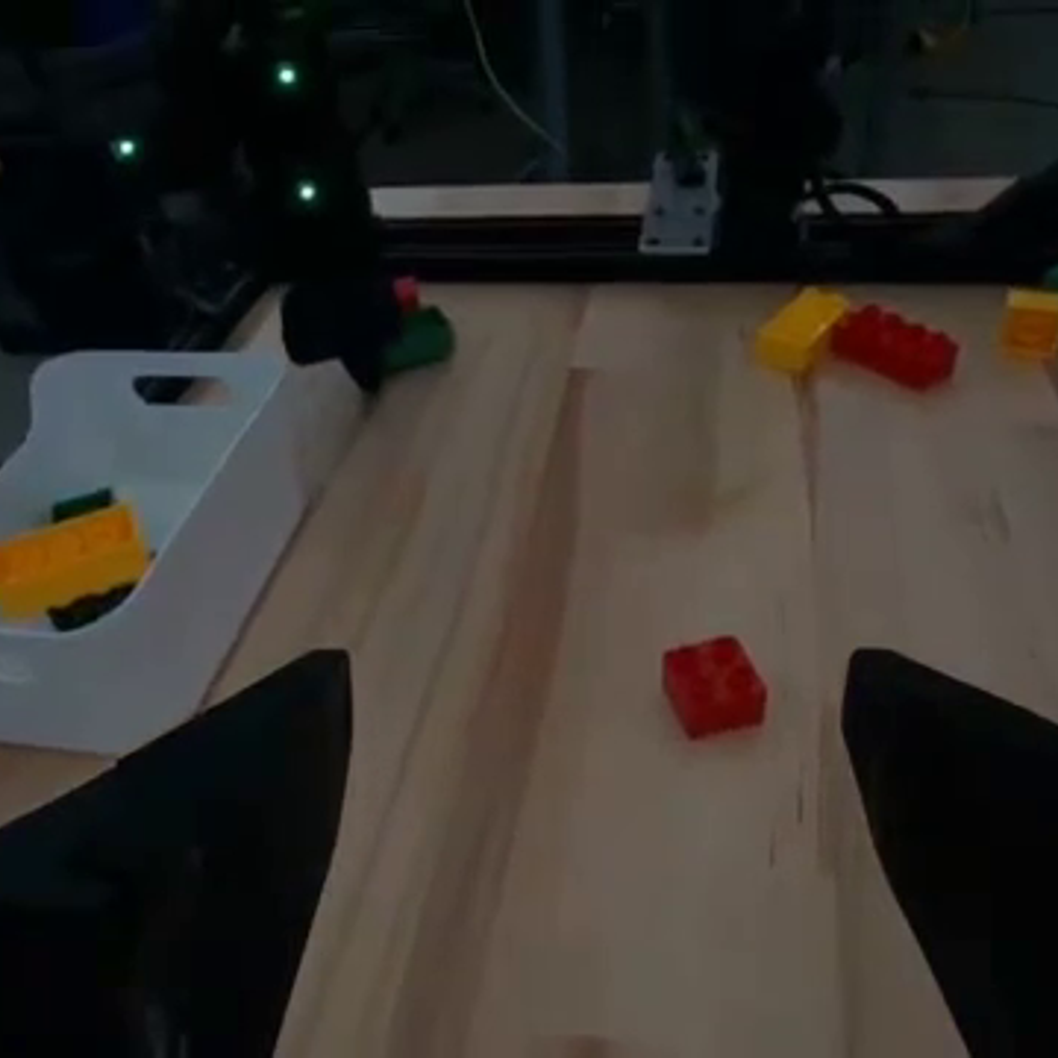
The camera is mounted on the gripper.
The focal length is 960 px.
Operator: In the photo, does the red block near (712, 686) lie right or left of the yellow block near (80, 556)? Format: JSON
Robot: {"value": "right"}
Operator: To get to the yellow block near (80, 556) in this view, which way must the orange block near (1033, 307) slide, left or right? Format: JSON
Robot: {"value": "left"}
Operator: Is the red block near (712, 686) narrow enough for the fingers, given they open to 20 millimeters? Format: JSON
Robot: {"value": false}
